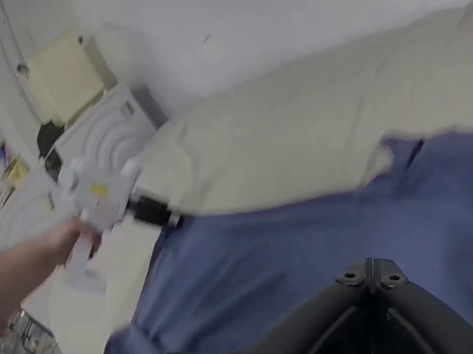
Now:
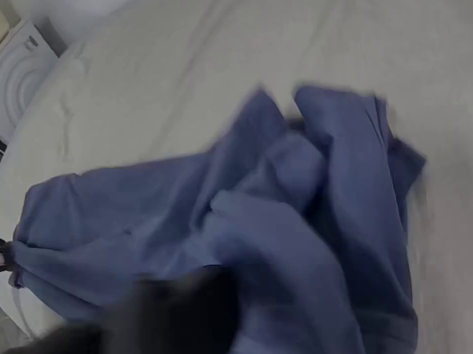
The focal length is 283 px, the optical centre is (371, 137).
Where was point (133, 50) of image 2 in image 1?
[253, 171]
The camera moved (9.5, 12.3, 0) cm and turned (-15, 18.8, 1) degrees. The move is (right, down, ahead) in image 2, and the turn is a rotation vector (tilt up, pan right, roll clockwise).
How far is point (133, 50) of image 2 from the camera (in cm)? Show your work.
Same point in image 1: (253, 171)
Lens distortion: too large to triangulate
Depth ~ 42.7 cm
